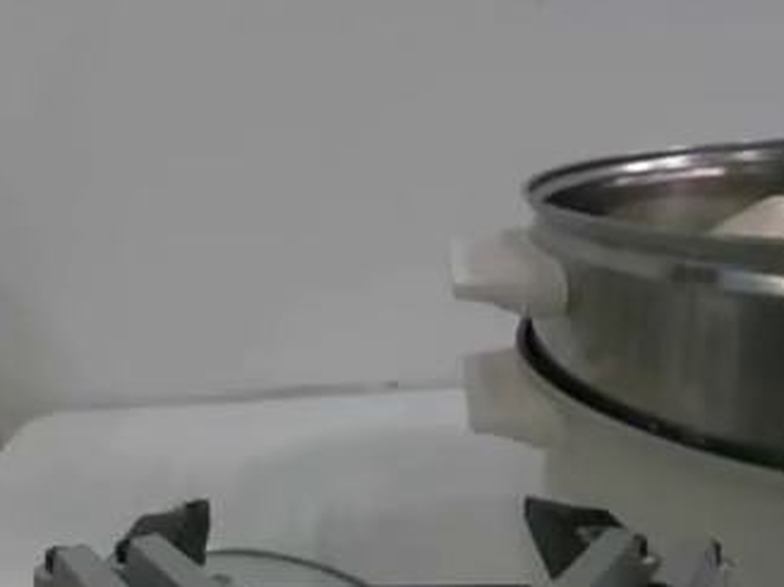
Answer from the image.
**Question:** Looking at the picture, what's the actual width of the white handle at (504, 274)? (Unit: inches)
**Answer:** Around 2 inches, I'd say.

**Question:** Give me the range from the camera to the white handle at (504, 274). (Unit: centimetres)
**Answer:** About 32 centimetres from the camera.

